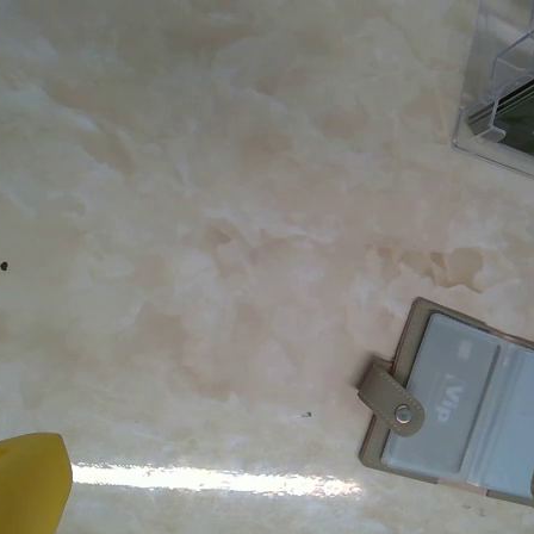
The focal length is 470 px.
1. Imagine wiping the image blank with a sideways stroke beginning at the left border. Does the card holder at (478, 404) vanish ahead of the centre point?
no
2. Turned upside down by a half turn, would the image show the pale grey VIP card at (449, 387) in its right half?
no
